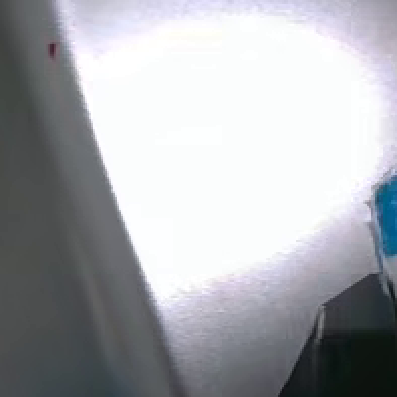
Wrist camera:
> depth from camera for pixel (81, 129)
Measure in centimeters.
11.8 cm
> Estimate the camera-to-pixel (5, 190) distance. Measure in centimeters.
10.7 cm
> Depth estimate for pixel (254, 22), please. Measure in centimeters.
12.1 cm
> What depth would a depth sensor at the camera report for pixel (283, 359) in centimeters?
10.4 cm
